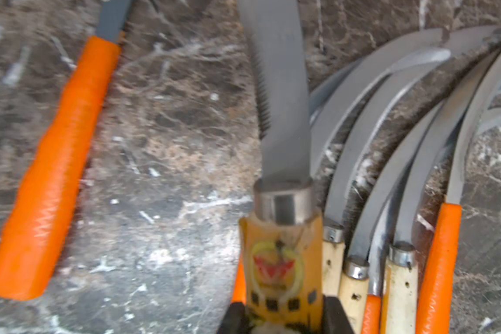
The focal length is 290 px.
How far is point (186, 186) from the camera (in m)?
0.184
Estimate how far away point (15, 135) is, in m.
0.167
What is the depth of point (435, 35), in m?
0.183
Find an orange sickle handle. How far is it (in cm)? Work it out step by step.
Pixel: (15, 275)
Opposite edges: (5, 297), (119, 47)
Size in the image = sqrt((119 - 5)^2 + (297 - 47)^2) = 275 px
Physical size ≈ 14.5 cm
Distance = focal length * physical size / size in the image = 290 * 14.5 / 275 = 15.3 cm
